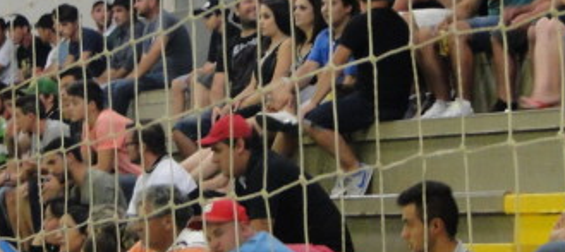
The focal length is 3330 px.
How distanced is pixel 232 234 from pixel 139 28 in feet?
28.1

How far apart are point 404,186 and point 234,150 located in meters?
1.20

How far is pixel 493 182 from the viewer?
39.2 ft

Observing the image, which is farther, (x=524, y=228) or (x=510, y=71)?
(x=510, y=71)

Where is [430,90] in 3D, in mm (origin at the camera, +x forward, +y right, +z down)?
(13444, 595, -145)

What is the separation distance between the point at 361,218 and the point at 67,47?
257 inches

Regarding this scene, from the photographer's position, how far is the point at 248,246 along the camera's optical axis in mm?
9798

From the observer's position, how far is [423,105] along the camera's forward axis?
13.6m

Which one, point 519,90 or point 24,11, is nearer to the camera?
point 519,90

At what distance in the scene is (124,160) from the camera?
46.6 feet

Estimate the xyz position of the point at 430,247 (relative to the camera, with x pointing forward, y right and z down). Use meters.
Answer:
(8.97, 0.40, 0.33)

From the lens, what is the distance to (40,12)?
20.3 meters

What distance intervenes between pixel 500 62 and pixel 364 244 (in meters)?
1.37

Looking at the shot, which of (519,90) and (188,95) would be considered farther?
(188,95)

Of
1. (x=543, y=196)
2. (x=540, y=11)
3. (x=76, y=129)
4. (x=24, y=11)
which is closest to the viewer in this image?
(x=543, y=196)

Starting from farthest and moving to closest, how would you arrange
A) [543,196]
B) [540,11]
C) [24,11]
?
[24,11], [540,11], [543,196]

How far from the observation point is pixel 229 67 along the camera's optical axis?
1607cm

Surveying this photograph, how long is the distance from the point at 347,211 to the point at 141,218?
4.41 ft

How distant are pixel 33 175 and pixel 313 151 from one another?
125 cm

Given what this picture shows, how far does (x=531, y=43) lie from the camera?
41.9ft

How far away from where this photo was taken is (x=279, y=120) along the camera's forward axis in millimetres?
12987

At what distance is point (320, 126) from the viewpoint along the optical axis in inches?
513

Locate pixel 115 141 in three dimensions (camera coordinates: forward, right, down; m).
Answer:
(12.90, -0.64, 0.06)
